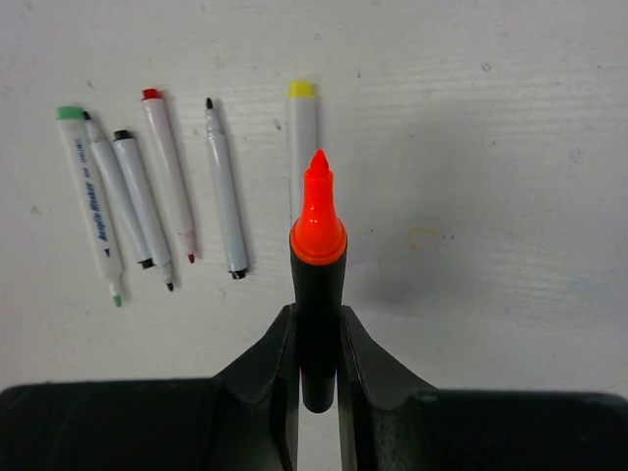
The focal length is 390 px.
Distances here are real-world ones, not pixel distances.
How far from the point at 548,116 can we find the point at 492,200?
1.46 inches

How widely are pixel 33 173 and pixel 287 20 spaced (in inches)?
6.89

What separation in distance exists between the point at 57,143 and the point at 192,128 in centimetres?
8.8

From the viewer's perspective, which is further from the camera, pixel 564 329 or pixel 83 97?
pixel 83 97

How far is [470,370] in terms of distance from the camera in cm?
17.9

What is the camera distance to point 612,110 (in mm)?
139

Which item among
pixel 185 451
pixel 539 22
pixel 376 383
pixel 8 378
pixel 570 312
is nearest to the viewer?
pixel 185 451

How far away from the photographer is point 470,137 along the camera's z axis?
15.5cm

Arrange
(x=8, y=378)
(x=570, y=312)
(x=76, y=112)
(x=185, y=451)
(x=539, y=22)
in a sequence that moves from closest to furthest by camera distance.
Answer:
1. (x=185, y=451)
2. (x=539, y=22)
3. (x=570, y=312)
4. (x=76, y=112)
5. (x=8, y=378)

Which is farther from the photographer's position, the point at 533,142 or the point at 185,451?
the point at 533,142

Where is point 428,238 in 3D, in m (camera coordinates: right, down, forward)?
(0.051, 0.002, 0.170)

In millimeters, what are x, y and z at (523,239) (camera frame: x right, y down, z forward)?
(87, 2, 158)

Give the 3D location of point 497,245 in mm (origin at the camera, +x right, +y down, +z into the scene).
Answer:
(78, 4, 162)

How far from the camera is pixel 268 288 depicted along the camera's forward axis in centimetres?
20.0

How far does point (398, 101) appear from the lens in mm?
160

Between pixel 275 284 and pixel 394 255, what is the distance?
62 mm

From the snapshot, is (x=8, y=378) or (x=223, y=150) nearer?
(x=223, y=150)

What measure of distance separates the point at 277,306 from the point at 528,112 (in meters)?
0.143

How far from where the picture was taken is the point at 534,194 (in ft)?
0.502

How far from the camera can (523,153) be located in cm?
15.1

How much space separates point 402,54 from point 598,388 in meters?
0.166

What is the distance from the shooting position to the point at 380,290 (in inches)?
7.17

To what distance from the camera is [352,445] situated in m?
0.068
